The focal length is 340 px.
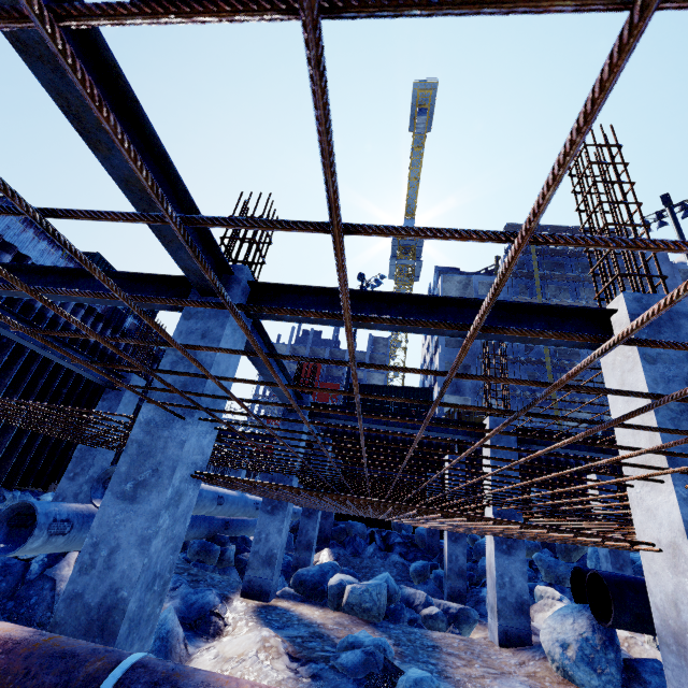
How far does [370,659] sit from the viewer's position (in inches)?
166

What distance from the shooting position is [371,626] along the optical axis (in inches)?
249

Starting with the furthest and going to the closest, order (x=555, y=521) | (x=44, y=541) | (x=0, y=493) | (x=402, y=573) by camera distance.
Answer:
(x=402, y=573), (x=0, y=493), (x=555, y=521), (x=44, y=541)

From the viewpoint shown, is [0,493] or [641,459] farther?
[0,493]

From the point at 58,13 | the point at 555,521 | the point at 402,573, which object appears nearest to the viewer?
the point at 58,13

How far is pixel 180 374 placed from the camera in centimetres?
231

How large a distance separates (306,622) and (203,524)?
15.1 feet

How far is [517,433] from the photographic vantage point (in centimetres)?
241

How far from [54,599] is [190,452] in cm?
489

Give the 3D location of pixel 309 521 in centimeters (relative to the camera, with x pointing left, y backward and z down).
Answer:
(122, -1197, 619)

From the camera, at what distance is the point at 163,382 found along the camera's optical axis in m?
2.40

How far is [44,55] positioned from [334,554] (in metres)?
16.6

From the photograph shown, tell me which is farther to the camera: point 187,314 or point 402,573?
point 402,573

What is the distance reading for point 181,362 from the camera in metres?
3.83

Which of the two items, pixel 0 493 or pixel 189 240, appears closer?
pixel 189 240

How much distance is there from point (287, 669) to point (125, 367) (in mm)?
4374

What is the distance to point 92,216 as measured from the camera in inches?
40.8

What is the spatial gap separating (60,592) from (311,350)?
65.0 meters

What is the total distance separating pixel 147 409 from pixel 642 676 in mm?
7232

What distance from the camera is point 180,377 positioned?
12.3 feet

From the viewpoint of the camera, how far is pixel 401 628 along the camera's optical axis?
6508 millimetres

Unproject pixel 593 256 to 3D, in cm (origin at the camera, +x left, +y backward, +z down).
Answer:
(-3188, -4388, -1117)

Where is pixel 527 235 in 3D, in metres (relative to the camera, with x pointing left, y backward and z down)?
(-0.43, -0.81, -0.25)
